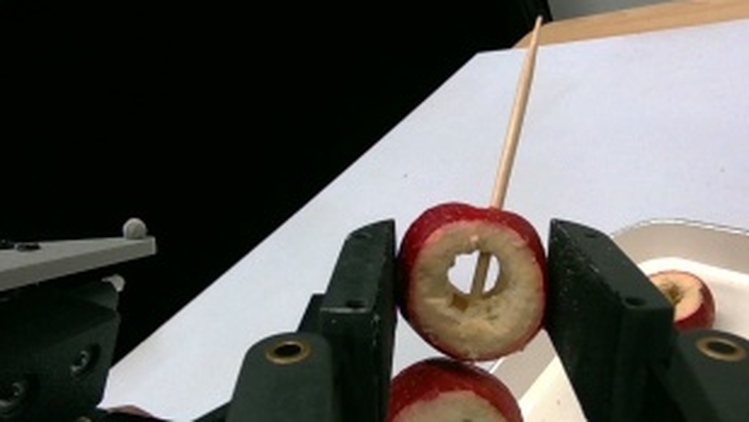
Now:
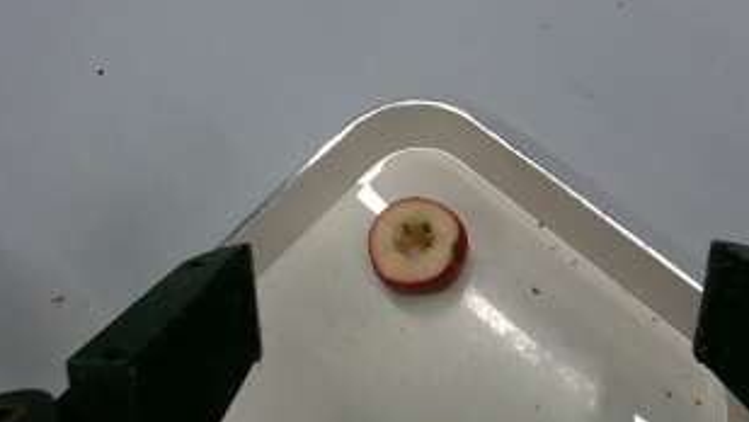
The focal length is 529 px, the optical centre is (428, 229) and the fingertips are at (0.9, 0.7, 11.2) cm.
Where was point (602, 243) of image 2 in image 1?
out of view
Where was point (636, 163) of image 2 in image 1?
out of view
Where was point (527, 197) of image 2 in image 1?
out of view
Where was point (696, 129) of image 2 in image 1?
out of view
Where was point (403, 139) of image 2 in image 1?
[639, 255]
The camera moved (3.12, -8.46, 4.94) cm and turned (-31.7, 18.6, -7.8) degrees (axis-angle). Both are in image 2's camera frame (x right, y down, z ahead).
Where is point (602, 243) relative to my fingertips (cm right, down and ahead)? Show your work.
Same point in image 1: out of view, so can't triangulate
Depth by eye ≈ 15.3 cm
Right of the camera = (x - centre x) · depth / focal length = (602 - 428) · 15.3 / 529 = 5.0 cm
Down from the camera = (y - centre y) · depth / focal length = (243 - 229) · 15.3 / 529 = 0.4 cm
Offset = (right, down, depth) - fingertips = (5.0, 0.4, 15.3) - (0.9, 0.7, 11.2) = (4.1, -0.3, 4.1) cm
Between the fingers? no
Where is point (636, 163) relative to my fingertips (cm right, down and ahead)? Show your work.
Same point in image 1: out of view, so can't triangulate
Depth by eye ≈ 17.3 cm
Right of the camera = (x - centre x) · depth / focal length = (636 - 428) · 17.3 / 529 = 6.8 cm
Down from the camera = (y - centre y) · depth / focal length = (163 - 229) · 17.3 / 529 = -2.2 cm
Offset = (right, down, depth) - fingertips = (6.8, -2.2, 17.3) - (0.9, 0.7, 11.2) = (5.9, -2.9, 6.1) cm
Between the fingers? no
